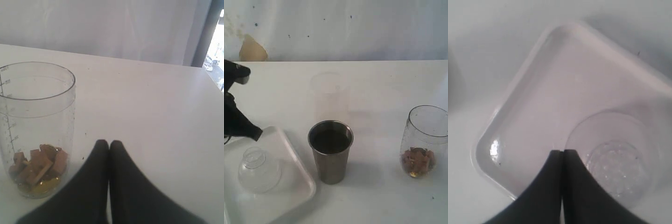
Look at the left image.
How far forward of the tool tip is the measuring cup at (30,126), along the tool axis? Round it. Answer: It's 9 cm.
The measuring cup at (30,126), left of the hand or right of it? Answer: I'd say left.
